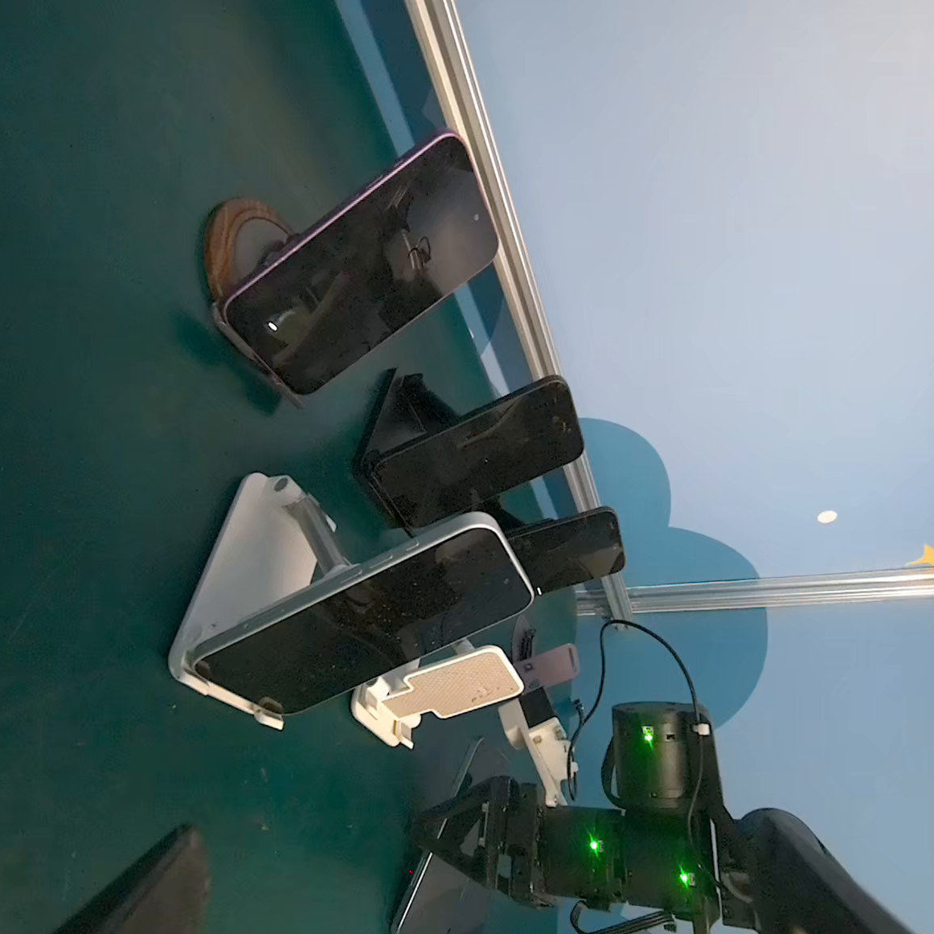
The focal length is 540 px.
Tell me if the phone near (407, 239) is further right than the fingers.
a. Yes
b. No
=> b
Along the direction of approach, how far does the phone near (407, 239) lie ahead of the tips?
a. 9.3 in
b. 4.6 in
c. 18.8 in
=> a
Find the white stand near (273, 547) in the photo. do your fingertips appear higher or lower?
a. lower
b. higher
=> a
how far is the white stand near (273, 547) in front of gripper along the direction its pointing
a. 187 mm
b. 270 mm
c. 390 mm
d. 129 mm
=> a
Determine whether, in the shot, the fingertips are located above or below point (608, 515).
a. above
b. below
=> b
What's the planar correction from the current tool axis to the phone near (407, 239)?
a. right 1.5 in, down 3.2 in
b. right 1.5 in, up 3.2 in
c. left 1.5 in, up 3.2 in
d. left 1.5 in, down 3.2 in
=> c
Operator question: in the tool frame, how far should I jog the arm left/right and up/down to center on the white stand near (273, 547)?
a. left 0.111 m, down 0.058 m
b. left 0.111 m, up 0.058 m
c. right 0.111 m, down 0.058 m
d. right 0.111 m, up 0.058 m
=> a
